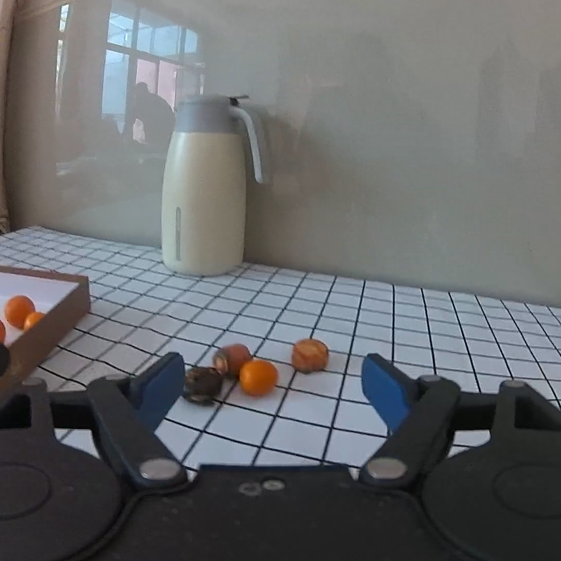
1. If the rule is 'grab the small orange fruit at (18, 307) unless it is closer to the camera than the cream thermos jug at (205, 172)', should the small orange fruit at (18, 307) be grabbed? Format: JSON
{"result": "no"}
2. Suppose the camera were aimed squarely at the small orange fruit at (18, 307). Which way, right or left, should it pan to center the cream thermos jug at (205, 172)? Format: JSON
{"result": "right"}
3. If I add a logo on one half, which half keeps it off the small orange fruit at (18, 307), right or left? Format: JSON
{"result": "right"}
